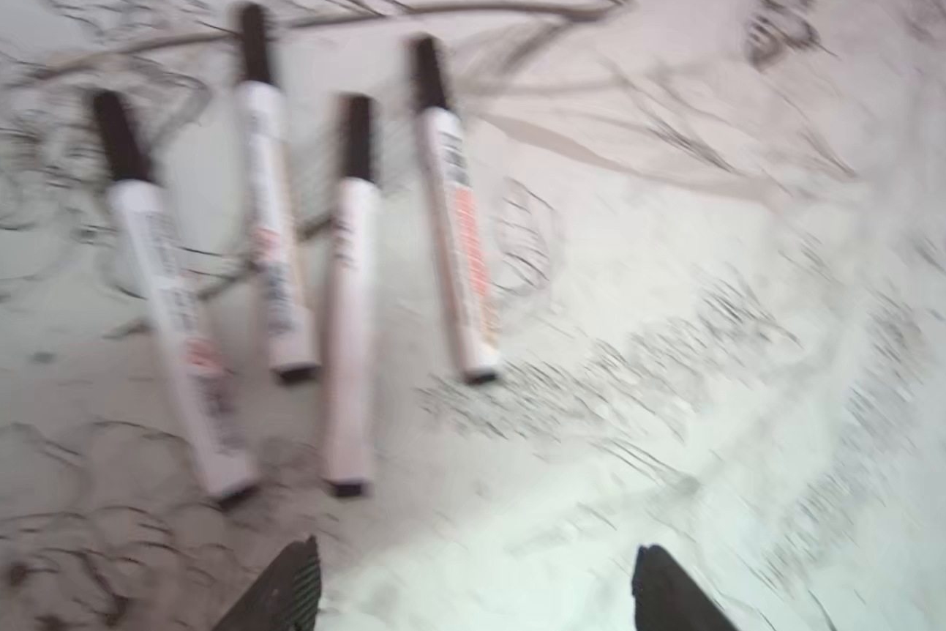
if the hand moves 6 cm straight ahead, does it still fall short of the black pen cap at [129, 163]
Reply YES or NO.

YES.

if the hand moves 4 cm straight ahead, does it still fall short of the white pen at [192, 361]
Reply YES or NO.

YES.

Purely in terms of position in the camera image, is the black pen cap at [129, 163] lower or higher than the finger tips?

Higher.

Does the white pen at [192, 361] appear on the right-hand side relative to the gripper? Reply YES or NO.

NO.

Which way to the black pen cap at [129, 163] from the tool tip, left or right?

Left.

